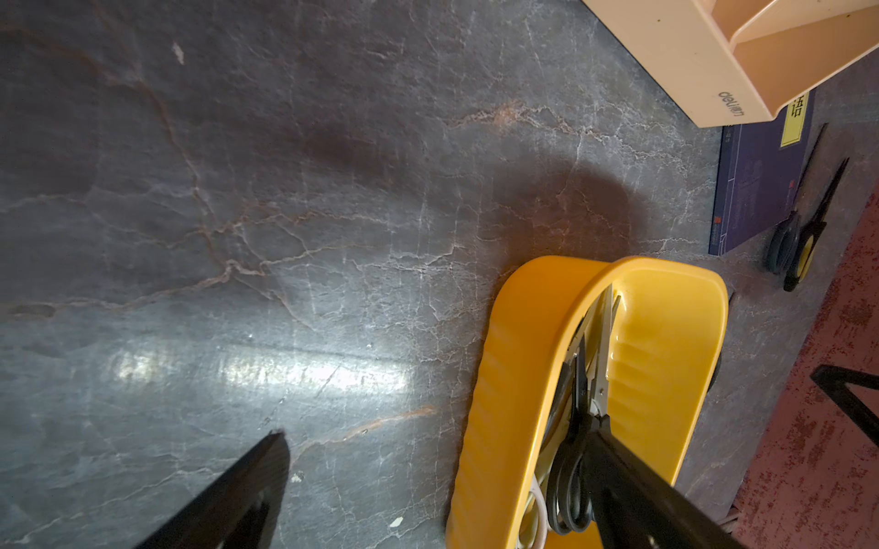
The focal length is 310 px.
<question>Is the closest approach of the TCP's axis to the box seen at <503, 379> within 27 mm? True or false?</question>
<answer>false</answer>
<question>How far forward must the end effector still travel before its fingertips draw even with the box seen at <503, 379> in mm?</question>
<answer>About 61 mm along the axis.</answer>
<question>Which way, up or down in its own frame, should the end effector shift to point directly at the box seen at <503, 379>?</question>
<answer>The gripper should go down.</answer>
